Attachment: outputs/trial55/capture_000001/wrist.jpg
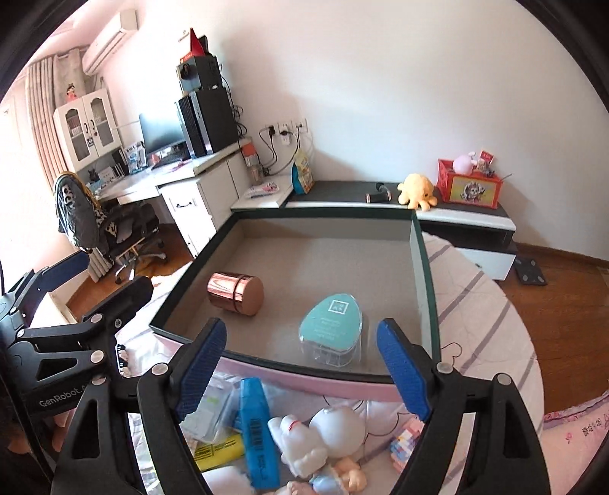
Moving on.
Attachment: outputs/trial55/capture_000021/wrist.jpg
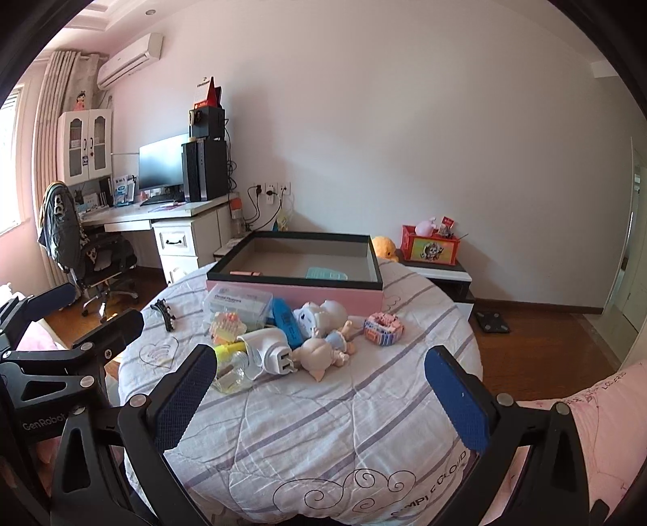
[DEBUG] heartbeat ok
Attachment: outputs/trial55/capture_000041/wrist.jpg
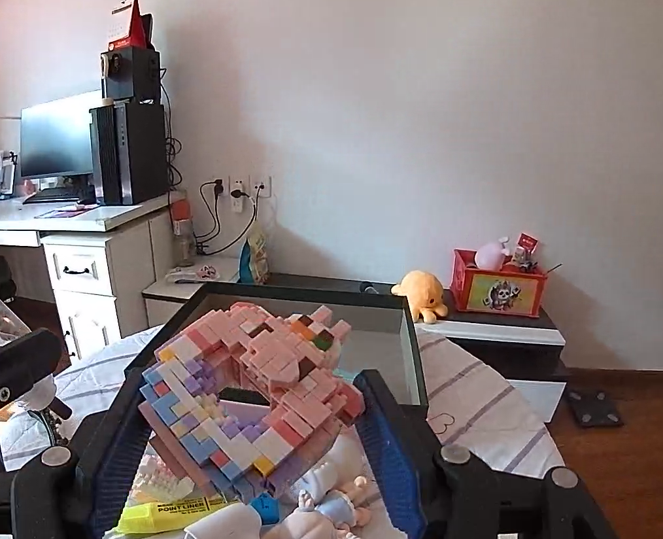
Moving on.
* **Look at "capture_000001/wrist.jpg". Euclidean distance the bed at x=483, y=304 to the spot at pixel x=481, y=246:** 909 millimeters
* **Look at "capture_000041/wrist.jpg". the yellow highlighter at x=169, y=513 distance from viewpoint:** 236 millimeters
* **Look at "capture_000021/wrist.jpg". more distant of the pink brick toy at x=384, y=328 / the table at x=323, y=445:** The pink brick toy
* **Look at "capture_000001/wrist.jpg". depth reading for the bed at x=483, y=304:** 213 millimeters
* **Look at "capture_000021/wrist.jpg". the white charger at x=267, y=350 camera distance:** 247 millimeters
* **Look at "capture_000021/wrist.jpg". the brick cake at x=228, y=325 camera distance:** 285 millimeters
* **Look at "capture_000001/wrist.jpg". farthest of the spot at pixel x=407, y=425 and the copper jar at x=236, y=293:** The copper jar at x=236, y=293
